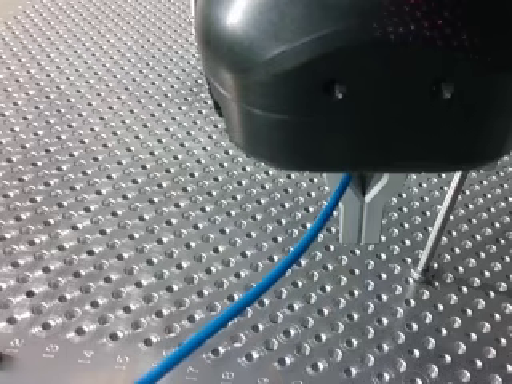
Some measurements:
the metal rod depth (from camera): 0.304 m.
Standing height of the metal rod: 0.094 m.
